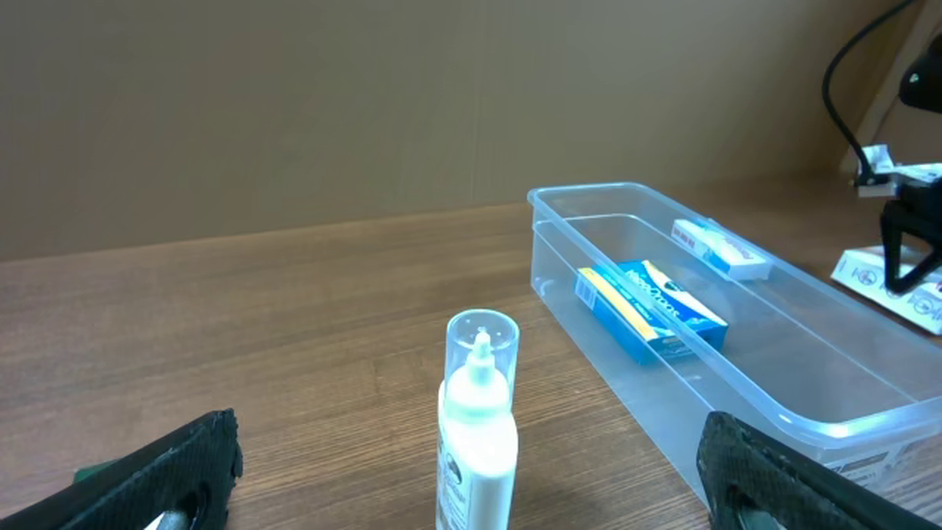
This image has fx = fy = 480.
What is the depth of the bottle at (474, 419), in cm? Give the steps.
True size: about 3.0 cm
Edges: (439, 419), (512, 420)
Apparent size = sqrt((512 - 439)^2 + (420 - 419)^2) = 73 px
Distance from the camera = focal length * true size / apparent size = 480 * 3.0 / 73 = 19.7 cm
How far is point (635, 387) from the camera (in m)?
0.335
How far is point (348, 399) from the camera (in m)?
0.347
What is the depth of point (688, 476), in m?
0.292
